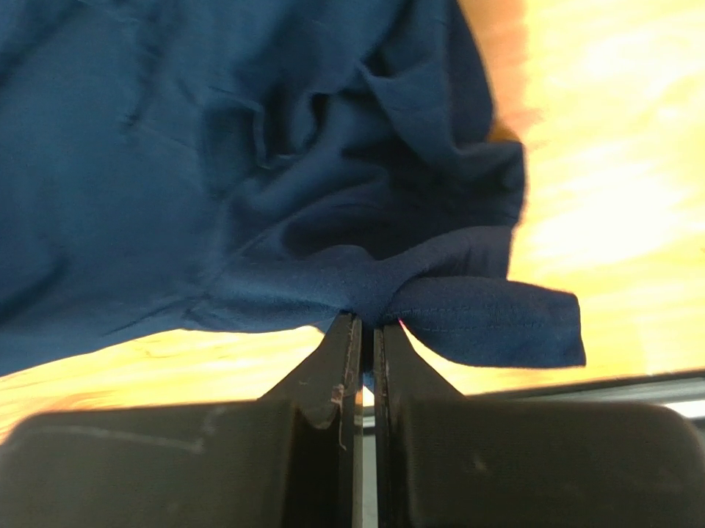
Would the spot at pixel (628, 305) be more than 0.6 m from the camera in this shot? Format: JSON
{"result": false}
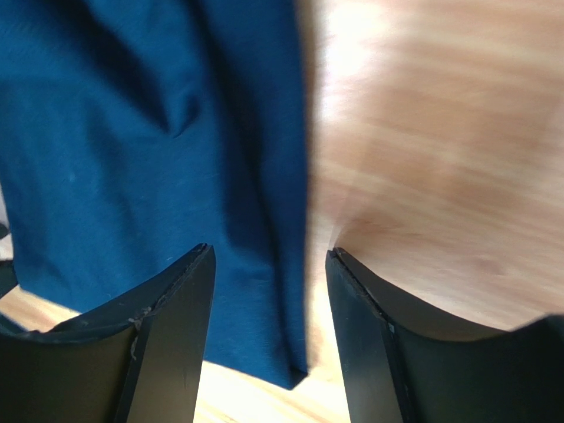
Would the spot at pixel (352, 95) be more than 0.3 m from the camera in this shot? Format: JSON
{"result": false}
